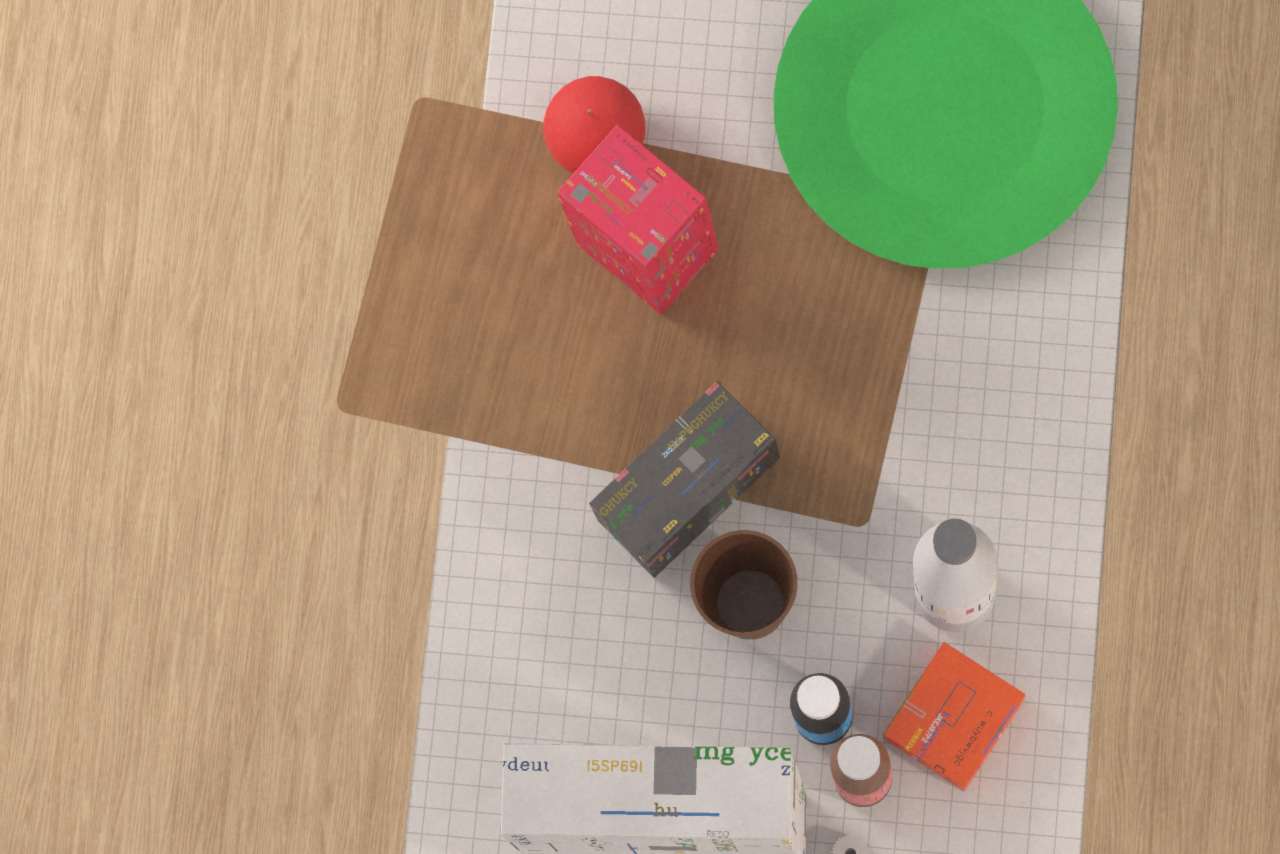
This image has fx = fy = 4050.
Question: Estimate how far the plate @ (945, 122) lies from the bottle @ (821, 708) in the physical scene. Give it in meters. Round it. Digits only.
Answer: 0.5

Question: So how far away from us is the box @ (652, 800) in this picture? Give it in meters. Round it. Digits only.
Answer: 2.7

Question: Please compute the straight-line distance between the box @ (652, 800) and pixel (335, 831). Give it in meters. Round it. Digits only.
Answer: 1.0

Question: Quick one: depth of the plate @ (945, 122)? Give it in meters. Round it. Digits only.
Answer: 3.1

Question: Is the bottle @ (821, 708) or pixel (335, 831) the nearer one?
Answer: bottle @ (821, 708)

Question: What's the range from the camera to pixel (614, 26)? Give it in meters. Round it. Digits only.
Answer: 3.1

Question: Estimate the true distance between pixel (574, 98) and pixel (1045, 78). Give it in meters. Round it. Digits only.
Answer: 0.4

